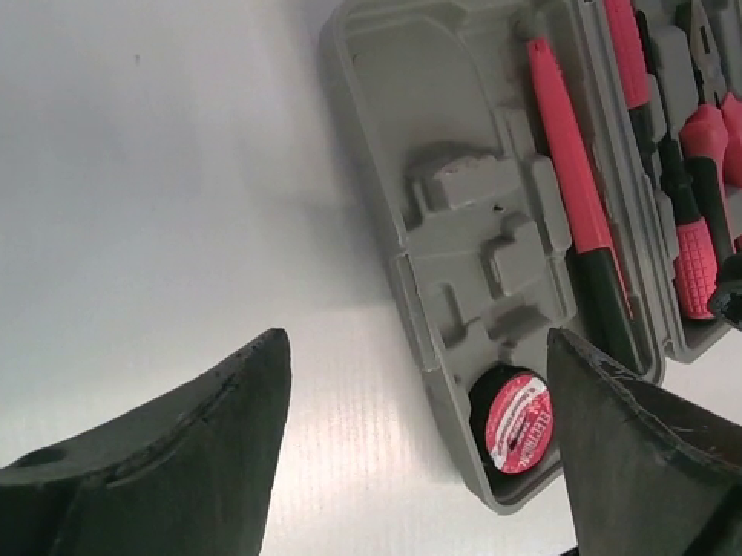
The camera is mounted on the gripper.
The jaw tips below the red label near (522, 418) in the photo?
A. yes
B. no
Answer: B.
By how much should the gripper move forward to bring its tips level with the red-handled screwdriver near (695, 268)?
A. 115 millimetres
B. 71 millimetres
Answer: A.
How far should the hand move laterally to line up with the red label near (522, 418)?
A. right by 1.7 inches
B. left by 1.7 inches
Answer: A.
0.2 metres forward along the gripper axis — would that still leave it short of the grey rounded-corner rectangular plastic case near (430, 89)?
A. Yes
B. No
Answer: B.
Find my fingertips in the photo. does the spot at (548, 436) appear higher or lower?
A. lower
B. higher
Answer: A.
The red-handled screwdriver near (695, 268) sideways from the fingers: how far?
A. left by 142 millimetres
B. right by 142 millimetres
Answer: B.
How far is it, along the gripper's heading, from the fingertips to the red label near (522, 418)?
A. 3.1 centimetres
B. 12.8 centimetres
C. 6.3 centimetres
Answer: A.
